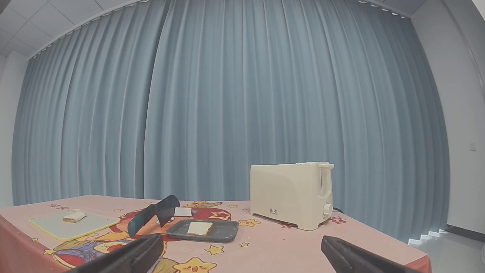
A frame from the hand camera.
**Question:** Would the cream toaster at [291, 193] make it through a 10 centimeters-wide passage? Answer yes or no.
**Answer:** no

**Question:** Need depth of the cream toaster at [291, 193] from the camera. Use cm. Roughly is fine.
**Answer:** The camera is 40 centimeters from the cream toaster at [291, 193].

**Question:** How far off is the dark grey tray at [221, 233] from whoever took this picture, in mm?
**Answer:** 364 millimeters or so.

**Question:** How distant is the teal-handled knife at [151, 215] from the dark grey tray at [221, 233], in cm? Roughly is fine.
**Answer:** They're about 17 centimeters apart.

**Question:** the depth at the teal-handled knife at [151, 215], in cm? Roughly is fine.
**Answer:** Estimated at 36 centimeters.

